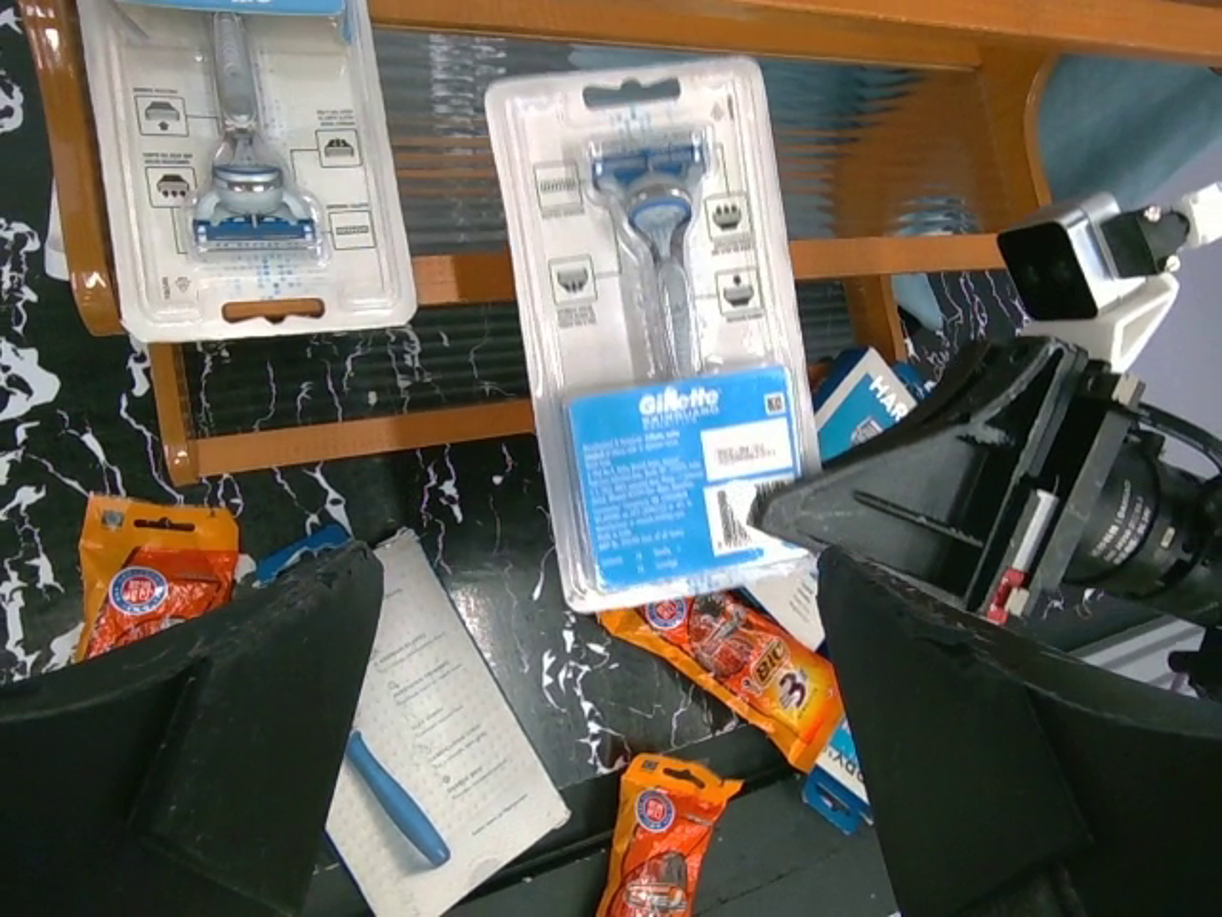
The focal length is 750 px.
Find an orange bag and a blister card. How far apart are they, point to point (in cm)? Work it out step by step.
Orange bag: at (715, 639), depth ≈ 47.8 cm
Blister card: at (638, 172), depth ≈ 26.0 cm
Difference across the image ≈ 22.1 cm
Depth difference = 47.8 − 26.0 = 21.8 cm
Straight-line distance = √(difference across the image² + depth difference²) = √(22.1² + 21.8²) = 31.0 cm
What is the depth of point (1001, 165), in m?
0.45
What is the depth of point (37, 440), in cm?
38.3
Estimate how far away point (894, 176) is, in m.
0.49
